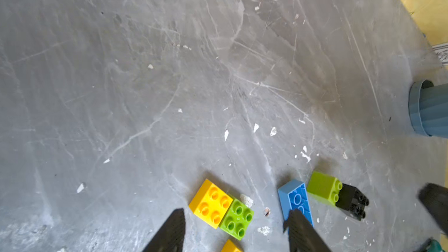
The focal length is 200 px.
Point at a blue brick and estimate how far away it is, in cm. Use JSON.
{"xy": [293, 198], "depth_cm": 25.2}
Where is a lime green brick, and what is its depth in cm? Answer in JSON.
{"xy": [324, 186], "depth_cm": 27.4}
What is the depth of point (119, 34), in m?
0.182
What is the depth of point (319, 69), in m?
0.320
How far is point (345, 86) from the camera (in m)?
0.353
